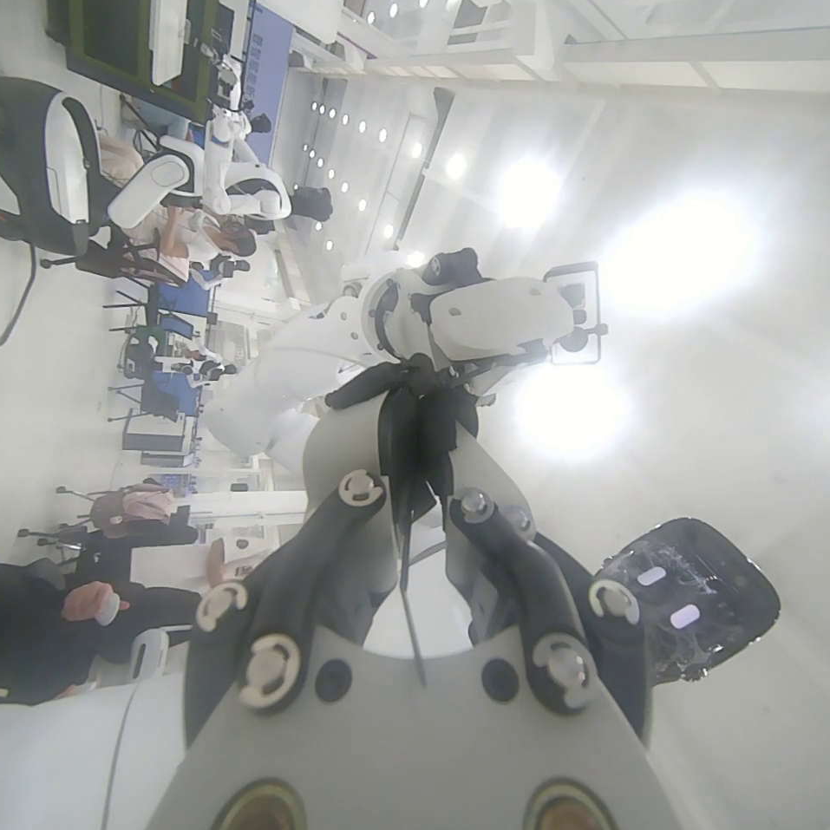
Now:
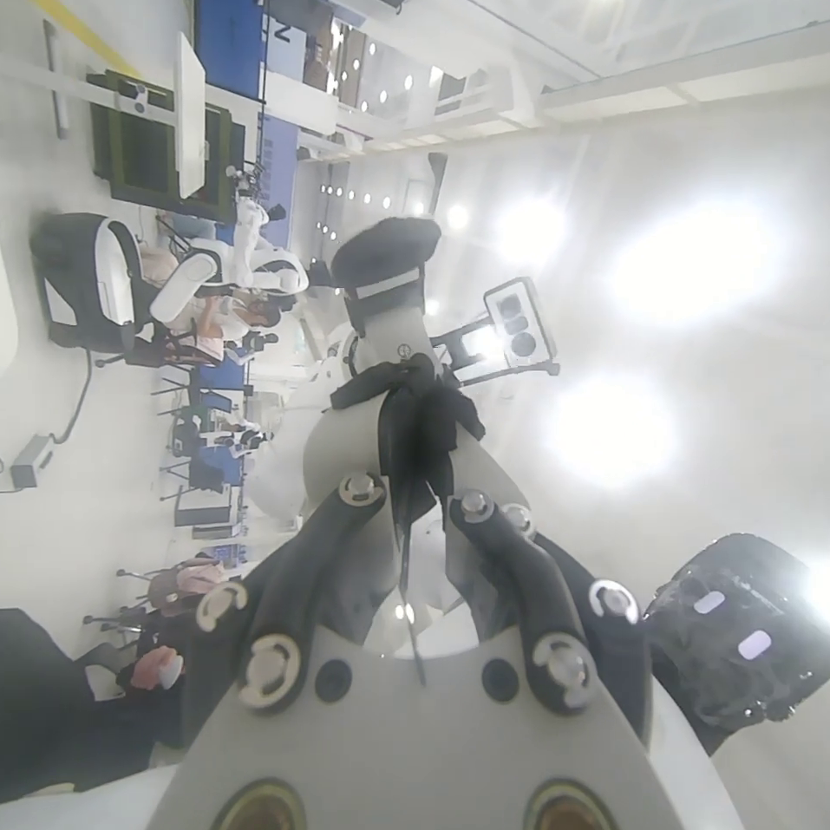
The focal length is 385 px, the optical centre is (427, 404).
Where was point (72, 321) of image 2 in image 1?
[14, 209]
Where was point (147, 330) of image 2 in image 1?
[103, 234]
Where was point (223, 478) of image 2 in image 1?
[178, 406]
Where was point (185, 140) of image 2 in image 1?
[162, 14]
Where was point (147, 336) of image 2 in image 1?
[102, 241]
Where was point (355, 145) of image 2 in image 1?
[355, 61]
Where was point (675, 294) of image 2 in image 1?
[656, 284]
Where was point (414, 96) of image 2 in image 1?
[427, 17]
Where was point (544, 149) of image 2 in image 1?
[556, 107]
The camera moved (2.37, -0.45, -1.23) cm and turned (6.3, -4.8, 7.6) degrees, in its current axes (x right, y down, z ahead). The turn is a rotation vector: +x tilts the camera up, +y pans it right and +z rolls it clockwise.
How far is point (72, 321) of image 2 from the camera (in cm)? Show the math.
Match in image 1: (14, 209)
Lens distortion: small
With the camera's turn undone = (14, 209) rotated by (-6.3, 4.8, -7.6) degrees = (75, 319)
Shift in x = 75 - 72 = 3 px, too small to triangulate
Depth ≈ 192.4 cm
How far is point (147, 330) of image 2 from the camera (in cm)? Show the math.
Match in image 1: (103, 234)
Lens distortion: small
With the camera's turn undone = (103, 234) rotated by (-6.3, 4.8, -7.6) degrees = (149, 329)
Shift in x = 149 - 147 = 2 px, too small to triangulate
Depth ≈ 257.9 cm
